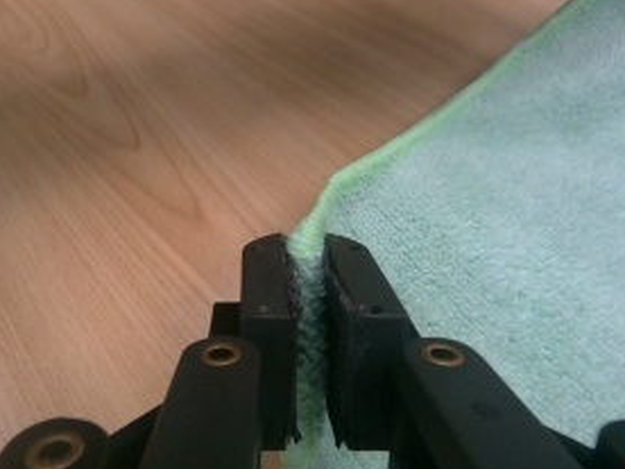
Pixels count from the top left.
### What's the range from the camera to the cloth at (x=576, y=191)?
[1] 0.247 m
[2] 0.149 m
2

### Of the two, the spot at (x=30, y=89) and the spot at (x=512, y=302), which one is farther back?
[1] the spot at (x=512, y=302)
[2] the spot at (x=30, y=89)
2

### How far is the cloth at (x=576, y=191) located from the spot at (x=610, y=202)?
0.009 m.

